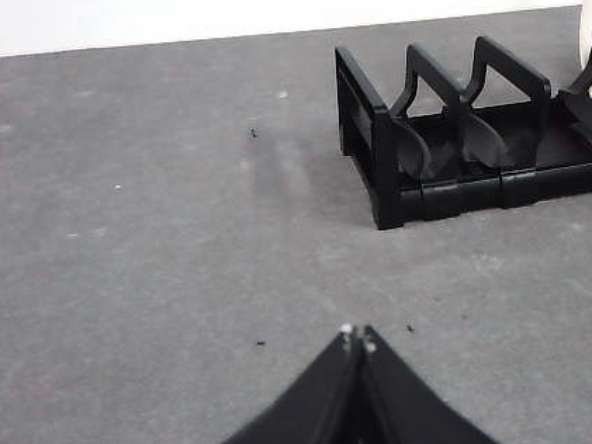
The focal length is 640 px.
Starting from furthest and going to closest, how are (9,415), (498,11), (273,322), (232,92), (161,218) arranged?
(498,11) > (232,92) > (161,218) > (273,322) > (9,415)

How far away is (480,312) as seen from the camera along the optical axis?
31.1cm

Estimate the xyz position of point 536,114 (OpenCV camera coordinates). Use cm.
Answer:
(14.7, -6.6, 38.0)

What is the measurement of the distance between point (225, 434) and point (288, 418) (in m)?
0.186

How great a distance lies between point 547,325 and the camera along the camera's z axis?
0.977ft

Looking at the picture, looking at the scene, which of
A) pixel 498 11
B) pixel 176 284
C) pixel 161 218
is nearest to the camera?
pixel 176 284

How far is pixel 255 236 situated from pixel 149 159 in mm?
143

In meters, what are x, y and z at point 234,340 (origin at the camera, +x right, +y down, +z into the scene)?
(-0.030, 0.057, 0.313)

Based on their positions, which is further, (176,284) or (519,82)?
(519,82)

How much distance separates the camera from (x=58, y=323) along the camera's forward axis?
1.103ft

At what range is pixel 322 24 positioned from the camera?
74.6 cm

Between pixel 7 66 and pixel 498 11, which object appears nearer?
pixel 7 66

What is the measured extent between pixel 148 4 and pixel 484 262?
52.7 centimetres

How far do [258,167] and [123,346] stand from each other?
0.605 feet

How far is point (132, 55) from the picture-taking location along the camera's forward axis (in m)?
0.704

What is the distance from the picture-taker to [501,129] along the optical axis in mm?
462

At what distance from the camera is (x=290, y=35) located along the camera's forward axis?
72.4 cm

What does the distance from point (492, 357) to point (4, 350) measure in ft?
0.760

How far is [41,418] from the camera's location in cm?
28.6

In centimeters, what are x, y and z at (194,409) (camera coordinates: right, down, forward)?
(-4.3, 8.0, 28.0)

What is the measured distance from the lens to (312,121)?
0.524m

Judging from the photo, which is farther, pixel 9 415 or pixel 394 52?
pixel 394 52

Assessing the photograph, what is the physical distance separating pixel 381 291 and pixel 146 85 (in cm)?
38.3
